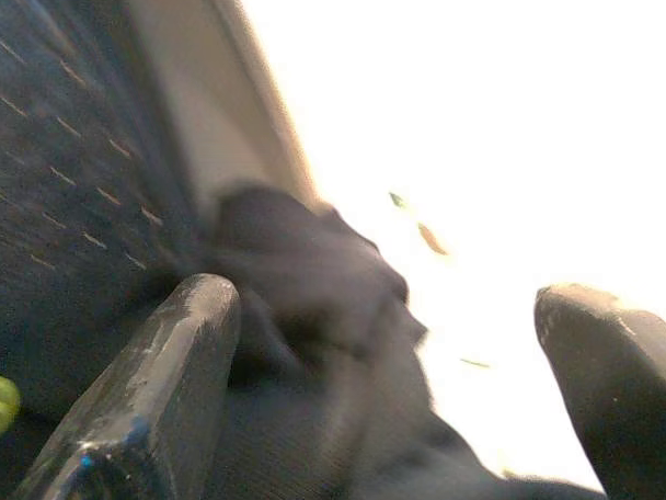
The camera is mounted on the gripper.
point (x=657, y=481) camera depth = 6.4 cm
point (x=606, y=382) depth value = 7.4 cm
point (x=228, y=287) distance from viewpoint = 9.6 cm
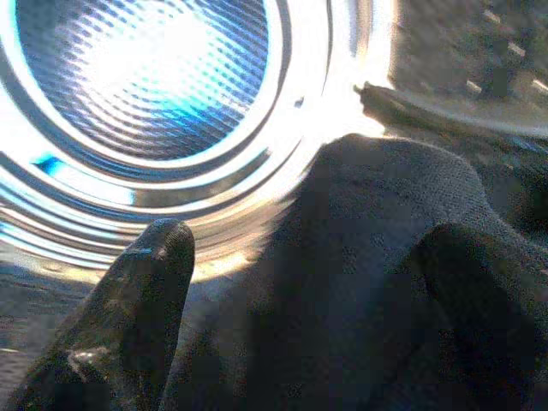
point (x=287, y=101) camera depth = 47.9 cm
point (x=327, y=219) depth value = 10.8 cm
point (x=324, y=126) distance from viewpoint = 48.8 cm
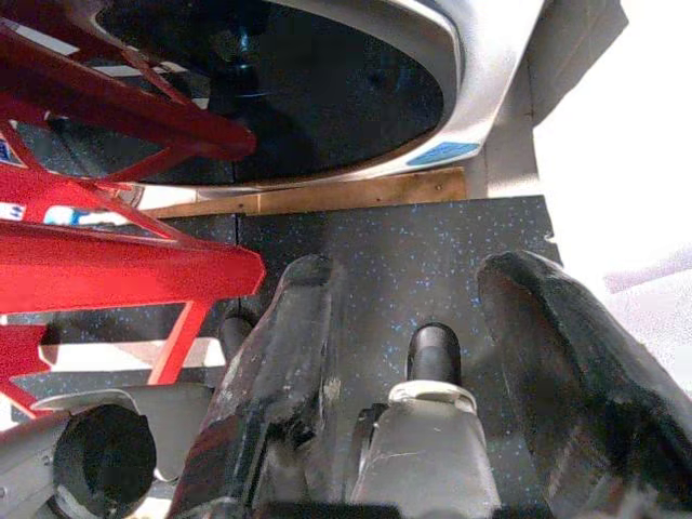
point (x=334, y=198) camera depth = 69.8 cm
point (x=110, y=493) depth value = 30.3 cm
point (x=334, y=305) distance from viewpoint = 7.5 cm
